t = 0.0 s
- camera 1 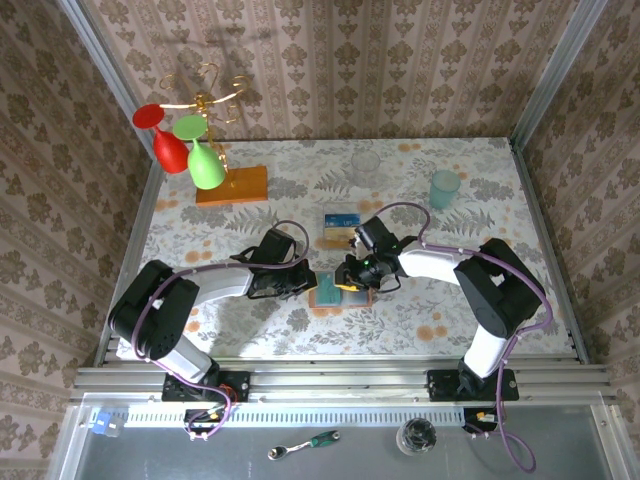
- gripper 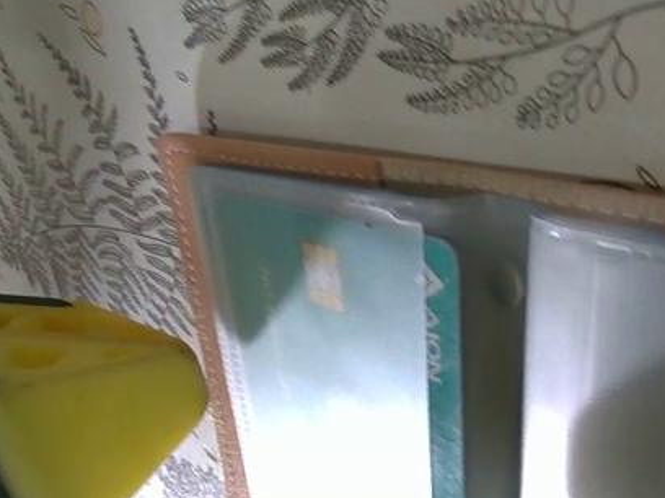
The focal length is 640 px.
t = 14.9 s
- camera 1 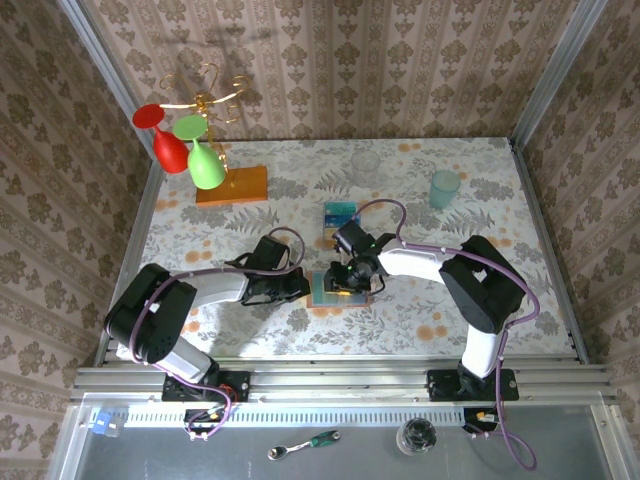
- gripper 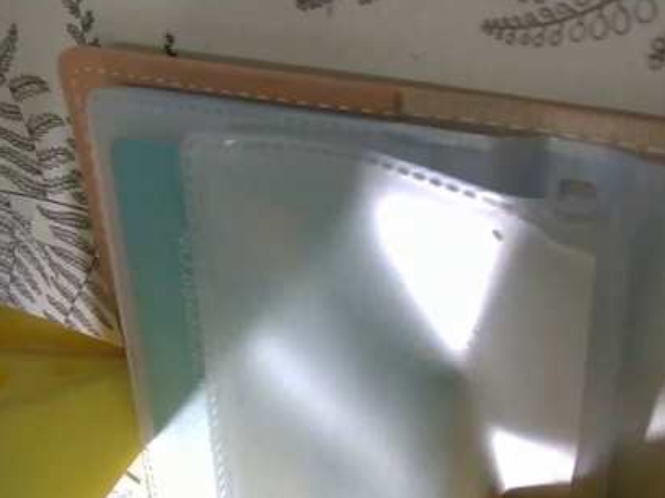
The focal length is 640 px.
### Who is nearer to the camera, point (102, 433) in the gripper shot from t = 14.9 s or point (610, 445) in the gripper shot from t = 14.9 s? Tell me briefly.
Closer: point (610, 445) in the gripper shot from t = 14.9 s

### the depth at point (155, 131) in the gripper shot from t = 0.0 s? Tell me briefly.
About 14.7 centimetres.

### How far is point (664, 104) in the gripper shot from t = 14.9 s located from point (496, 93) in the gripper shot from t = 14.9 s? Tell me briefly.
Roughly 1.8 centimetres.

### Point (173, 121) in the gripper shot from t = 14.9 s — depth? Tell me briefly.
Maybe 9.7 centimetres.

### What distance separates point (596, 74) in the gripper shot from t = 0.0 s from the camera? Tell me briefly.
Roughly 7.4 centimetres from the viewpoint.

